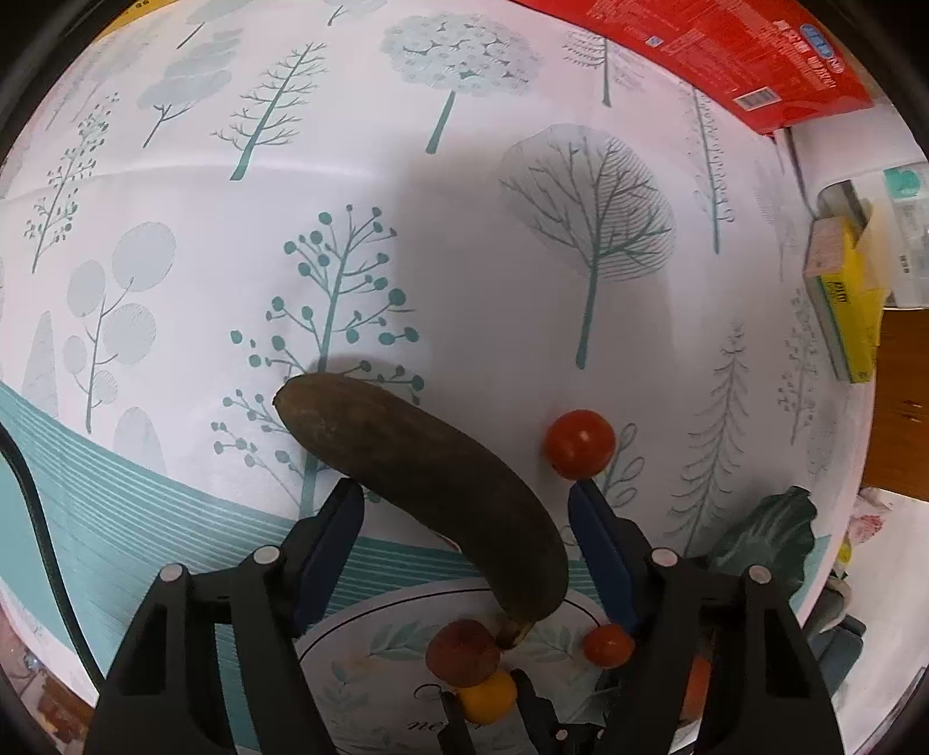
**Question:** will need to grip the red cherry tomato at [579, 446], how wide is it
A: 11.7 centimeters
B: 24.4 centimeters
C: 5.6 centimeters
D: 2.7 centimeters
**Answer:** D

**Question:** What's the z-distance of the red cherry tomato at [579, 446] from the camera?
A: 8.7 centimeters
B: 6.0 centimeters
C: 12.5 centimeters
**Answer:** C

